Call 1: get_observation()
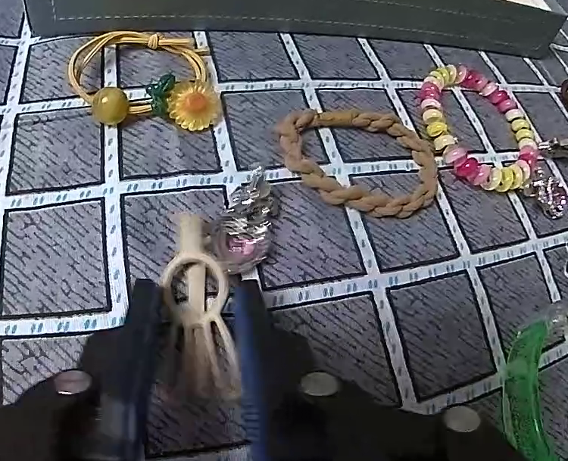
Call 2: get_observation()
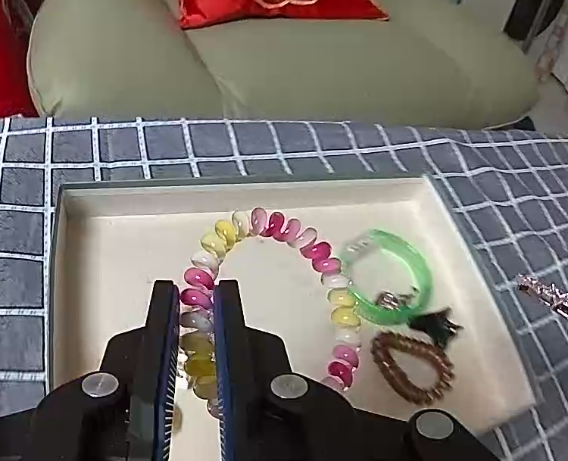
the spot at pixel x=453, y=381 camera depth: 29.6 cm
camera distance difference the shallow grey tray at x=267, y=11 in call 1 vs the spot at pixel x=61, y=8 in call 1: 2.9 cm
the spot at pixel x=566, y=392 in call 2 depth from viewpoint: 31.6 cm
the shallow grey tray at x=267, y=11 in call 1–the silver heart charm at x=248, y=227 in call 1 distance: 10.3 cm
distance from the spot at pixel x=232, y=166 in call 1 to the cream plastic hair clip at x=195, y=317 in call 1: 5.5 cm
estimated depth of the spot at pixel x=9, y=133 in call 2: 33.8 cm
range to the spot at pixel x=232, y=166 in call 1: 15.7 cm
